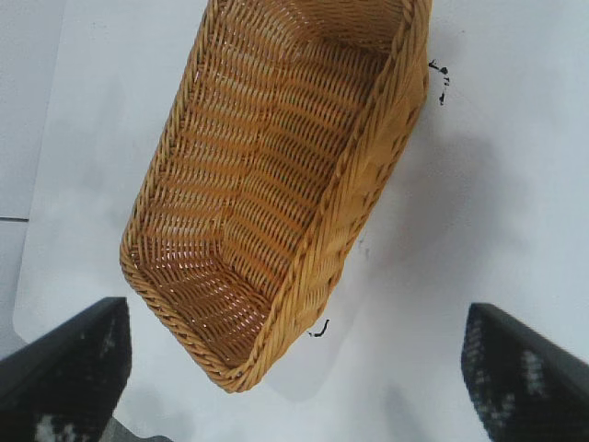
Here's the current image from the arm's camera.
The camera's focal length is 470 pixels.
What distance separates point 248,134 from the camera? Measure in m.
about 0.397 m

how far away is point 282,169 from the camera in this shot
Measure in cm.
about 38.9 cm

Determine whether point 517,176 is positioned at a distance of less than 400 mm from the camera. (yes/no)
yes

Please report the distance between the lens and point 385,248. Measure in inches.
about 13.0 in

